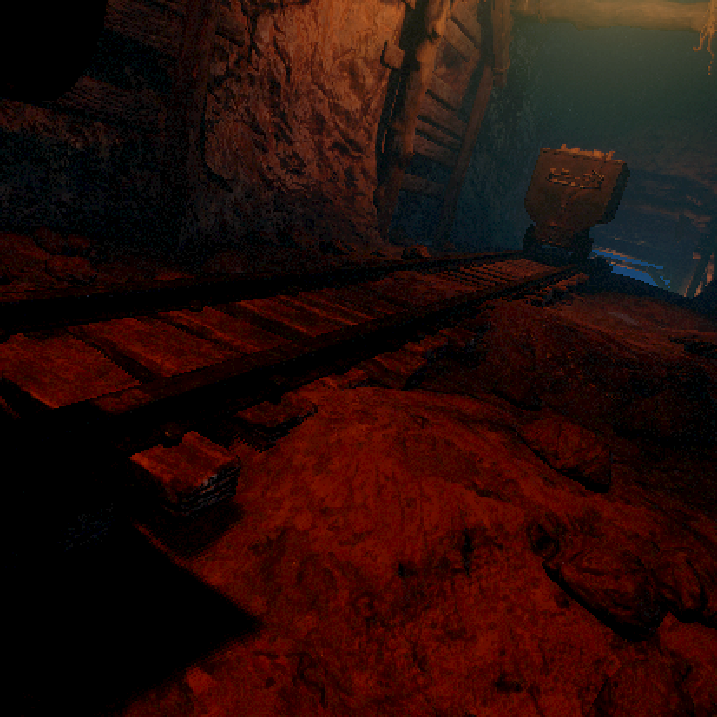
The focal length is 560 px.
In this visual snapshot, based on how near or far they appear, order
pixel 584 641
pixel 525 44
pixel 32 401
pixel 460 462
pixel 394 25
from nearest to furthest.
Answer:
pixel 584 641, pixel 32 401, pixel 460 462, pixel 394 25, pixel 525 44

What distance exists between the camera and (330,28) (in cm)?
581

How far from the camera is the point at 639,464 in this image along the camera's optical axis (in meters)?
2.31

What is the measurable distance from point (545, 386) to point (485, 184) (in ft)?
32.8

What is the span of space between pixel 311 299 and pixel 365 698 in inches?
82.7

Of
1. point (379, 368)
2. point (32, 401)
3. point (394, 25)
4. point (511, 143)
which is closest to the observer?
point (32, 401)

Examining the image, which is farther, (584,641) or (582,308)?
(582,308)

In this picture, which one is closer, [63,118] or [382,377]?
[382,377]

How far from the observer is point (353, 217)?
7.04 meters

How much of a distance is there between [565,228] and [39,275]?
6676 mm

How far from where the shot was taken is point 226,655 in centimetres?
93

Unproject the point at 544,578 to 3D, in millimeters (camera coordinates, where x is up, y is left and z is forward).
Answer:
(-508, -422, 1341)

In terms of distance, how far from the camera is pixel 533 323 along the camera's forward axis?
3.64 m

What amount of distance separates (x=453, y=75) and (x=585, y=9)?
1.96 metres

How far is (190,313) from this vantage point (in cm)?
217

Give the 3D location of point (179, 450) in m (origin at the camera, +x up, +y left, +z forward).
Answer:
(-0.21, 0.41, 1.23)

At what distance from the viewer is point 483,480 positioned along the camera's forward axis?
1.57 m

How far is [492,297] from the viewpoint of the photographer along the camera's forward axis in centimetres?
393

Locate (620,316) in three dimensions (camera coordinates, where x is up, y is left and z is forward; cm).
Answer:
(44, -271, 609)

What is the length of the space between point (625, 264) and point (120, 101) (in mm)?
22959

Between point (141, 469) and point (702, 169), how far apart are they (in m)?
16.7

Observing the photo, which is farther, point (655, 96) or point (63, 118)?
point (655, 96)

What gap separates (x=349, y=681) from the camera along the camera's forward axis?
102 cm
